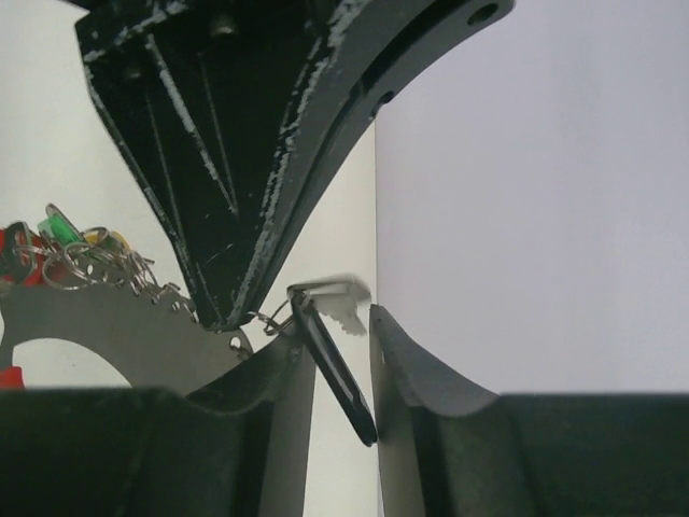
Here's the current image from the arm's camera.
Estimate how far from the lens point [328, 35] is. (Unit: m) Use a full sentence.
Point [328, 35] sits 0.085 meters from the camera.
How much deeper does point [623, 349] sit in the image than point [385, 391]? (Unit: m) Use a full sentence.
How much farther point [623, 349] is than point [385, 391] from the camera: 0.513 meters.
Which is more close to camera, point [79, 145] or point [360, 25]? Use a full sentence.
Measured from the camera, the closer of point [79, 145] and point [360, 25] is point [360, 25].
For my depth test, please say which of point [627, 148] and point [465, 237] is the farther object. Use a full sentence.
Between point [627, 148] and point [465, 237], the one lying at greater depth is point [465, 237].
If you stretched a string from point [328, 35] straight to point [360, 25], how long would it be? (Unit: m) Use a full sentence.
The straight-line distance between point [328, 35] and point [360, 25] is 0.007 meters.
